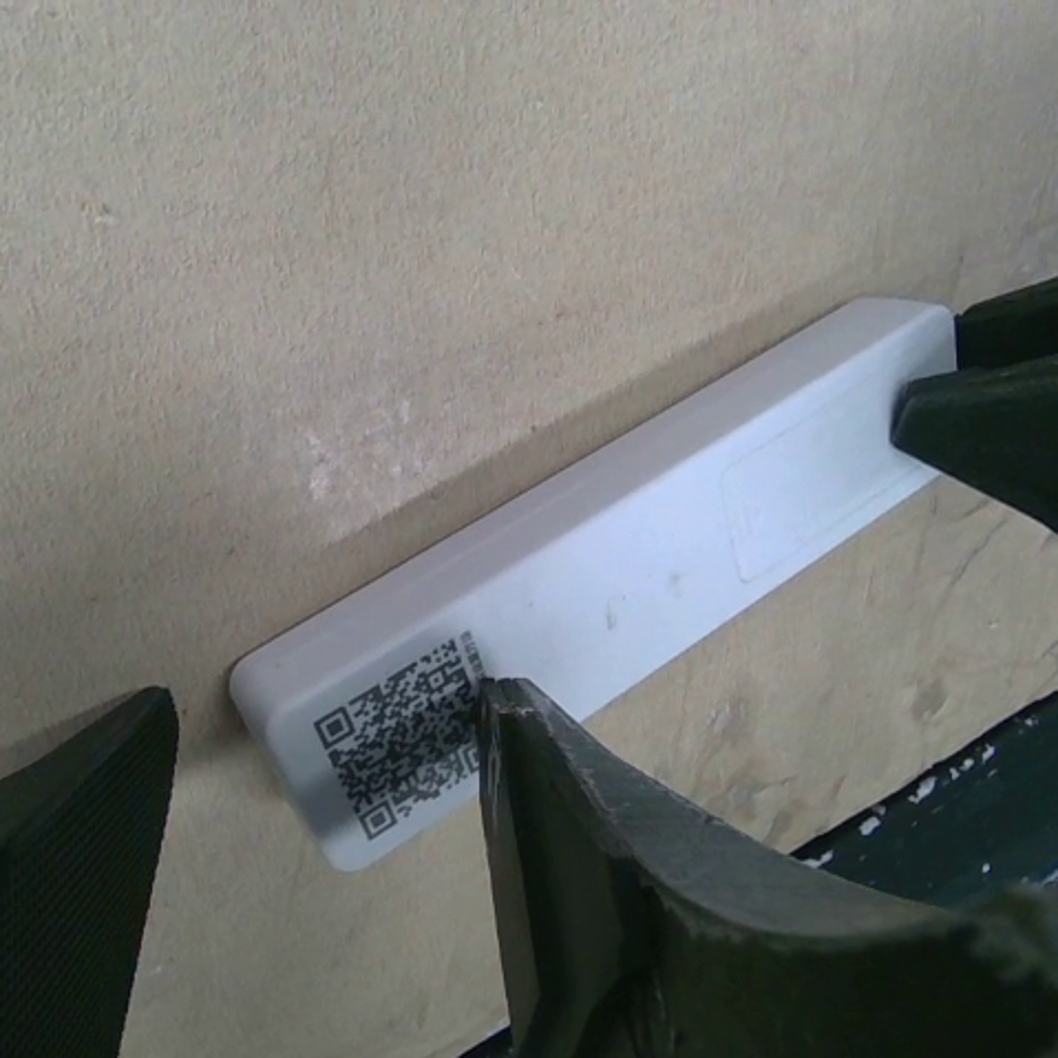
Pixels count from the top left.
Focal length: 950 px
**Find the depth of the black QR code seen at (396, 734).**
14.6 centimetres.

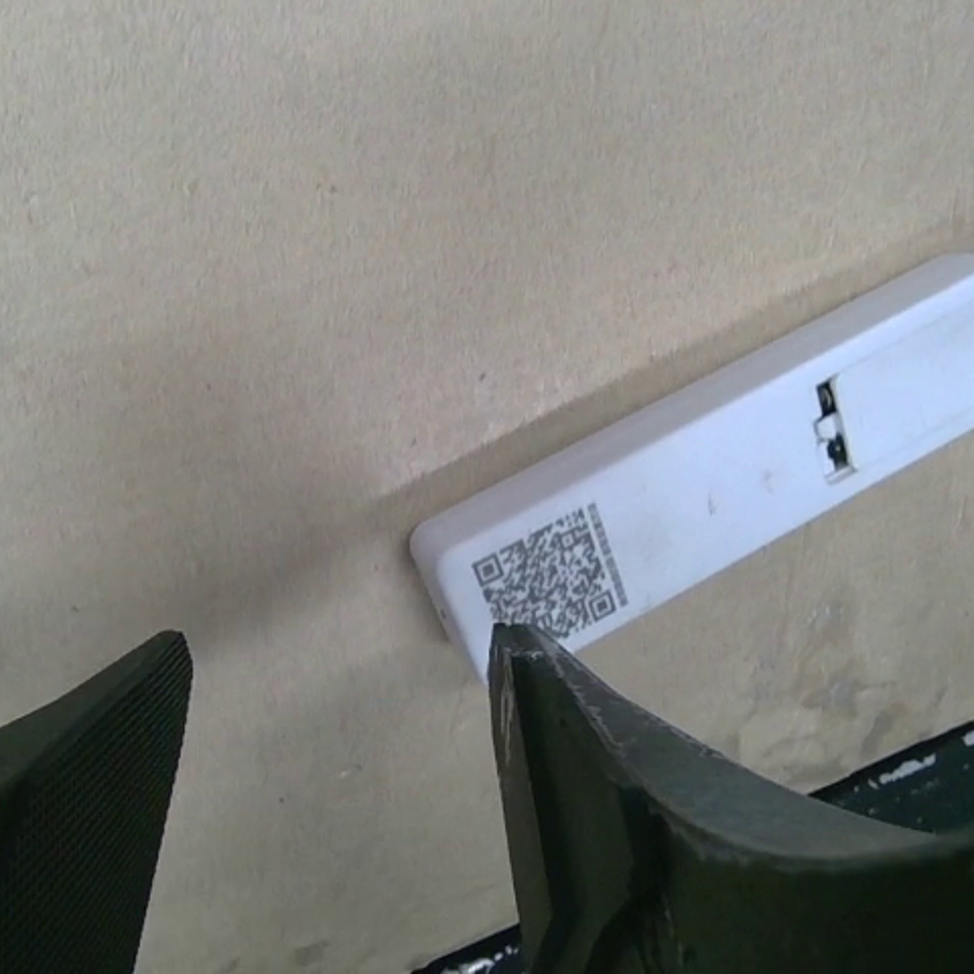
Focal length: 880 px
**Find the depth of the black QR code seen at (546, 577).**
17.6 centimetres.

